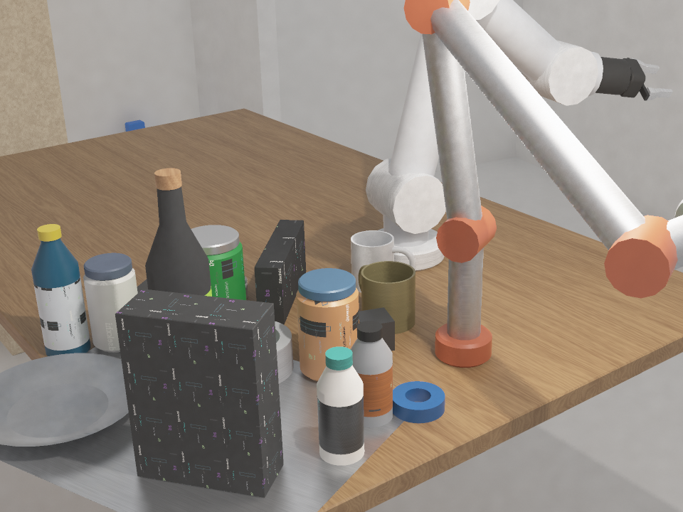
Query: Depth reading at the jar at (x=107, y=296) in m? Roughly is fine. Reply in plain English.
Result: Looks like 1.3 metres.
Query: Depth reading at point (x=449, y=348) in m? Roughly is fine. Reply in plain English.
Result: Looks like 1.2 metres.
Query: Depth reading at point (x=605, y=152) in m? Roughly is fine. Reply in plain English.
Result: Looks like 4.4 metres.
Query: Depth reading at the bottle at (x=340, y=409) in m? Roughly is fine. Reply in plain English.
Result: Looks like 1.0 metres.
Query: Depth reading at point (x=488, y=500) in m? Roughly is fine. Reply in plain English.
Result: Looks like 2.4 metres.
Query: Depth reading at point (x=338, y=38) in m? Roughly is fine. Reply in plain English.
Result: Looks like 4.3 metres.
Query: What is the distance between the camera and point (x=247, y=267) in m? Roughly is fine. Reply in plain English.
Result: Approximately 1.6 metres.
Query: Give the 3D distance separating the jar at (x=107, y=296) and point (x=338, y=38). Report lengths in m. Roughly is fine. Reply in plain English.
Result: Estimated: 3.3 metres.
